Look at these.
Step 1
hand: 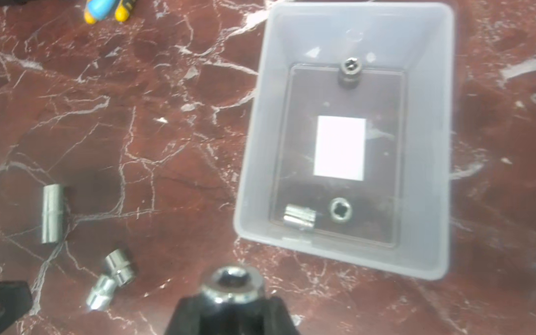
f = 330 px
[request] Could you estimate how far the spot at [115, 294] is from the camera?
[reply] 27.6 cm
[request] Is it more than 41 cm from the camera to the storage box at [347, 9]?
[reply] Nope
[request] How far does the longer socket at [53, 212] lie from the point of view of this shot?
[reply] 28.3 cm
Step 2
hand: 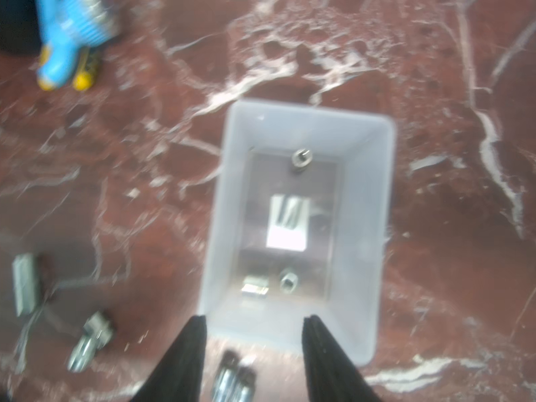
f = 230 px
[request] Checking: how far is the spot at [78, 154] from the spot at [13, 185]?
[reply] 7.5 cm
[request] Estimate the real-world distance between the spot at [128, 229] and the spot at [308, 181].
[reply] 18.2 cm
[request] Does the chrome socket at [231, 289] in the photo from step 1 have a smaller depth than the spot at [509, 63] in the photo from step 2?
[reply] Yep
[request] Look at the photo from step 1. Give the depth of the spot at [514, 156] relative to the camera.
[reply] 25.2 cm
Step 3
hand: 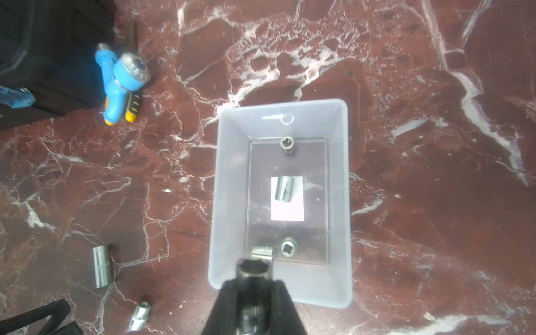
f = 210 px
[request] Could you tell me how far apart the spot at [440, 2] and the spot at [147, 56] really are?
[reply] 37.9 cm
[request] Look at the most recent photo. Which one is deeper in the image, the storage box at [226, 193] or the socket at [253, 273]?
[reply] The storage box
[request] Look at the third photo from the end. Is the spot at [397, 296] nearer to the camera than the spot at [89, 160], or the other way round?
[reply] The spot at [397, 296]
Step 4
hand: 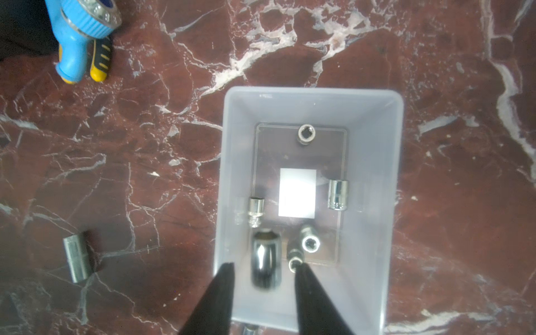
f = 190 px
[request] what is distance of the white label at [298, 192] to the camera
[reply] 18.9 cm
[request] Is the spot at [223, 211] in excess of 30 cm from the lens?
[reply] Nope
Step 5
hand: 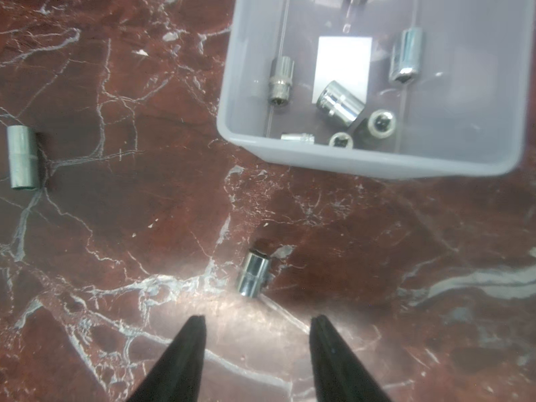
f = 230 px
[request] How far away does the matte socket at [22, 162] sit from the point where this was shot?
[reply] 16.9 cm
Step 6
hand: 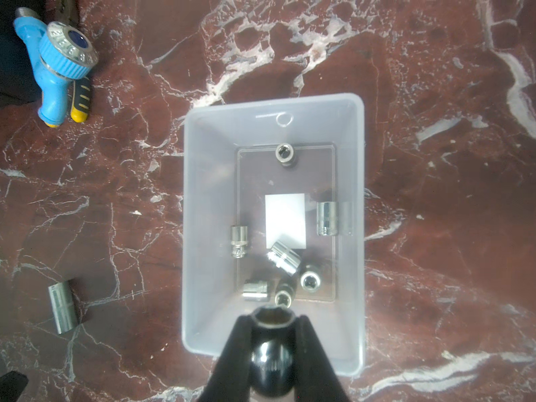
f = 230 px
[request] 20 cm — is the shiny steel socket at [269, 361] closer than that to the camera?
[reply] Yep
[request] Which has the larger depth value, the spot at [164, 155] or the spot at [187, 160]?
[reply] The spot at [164, 155]
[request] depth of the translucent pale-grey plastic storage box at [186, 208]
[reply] 14.6 cm
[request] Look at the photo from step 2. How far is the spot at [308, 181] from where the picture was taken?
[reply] 22.0 cm
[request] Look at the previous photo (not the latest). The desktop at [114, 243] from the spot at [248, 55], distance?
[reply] 16.1 cm
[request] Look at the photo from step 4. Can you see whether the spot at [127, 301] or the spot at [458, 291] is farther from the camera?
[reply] The spot at [127, 301]
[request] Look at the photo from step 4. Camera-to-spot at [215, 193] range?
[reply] 20.2 cm
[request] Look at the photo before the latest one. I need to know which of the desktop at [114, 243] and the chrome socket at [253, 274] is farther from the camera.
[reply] The desktop
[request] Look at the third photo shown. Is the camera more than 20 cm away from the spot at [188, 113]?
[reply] Yep
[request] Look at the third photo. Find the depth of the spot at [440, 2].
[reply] 24.7 cm
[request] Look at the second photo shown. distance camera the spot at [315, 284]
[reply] 21.4 cm
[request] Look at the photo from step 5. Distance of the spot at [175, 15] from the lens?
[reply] 17.6 cm
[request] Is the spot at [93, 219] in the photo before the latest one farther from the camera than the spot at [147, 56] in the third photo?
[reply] Nope
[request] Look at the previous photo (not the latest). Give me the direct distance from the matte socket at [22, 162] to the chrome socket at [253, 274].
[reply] 20.1 cm
